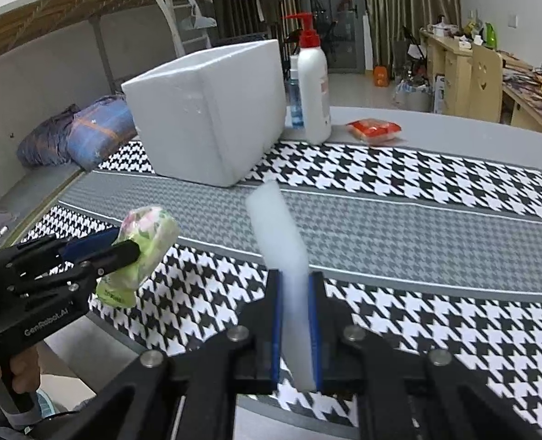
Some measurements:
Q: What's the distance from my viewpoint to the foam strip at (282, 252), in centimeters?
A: 12.8
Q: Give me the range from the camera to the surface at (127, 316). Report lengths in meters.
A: 0.233
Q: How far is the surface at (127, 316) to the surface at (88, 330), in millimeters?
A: 51
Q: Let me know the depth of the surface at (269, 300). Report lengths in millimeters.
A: 93
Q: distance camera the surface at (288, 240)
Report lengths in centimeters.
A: 13.2
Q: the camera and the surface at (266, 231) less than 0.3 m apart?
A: Yes
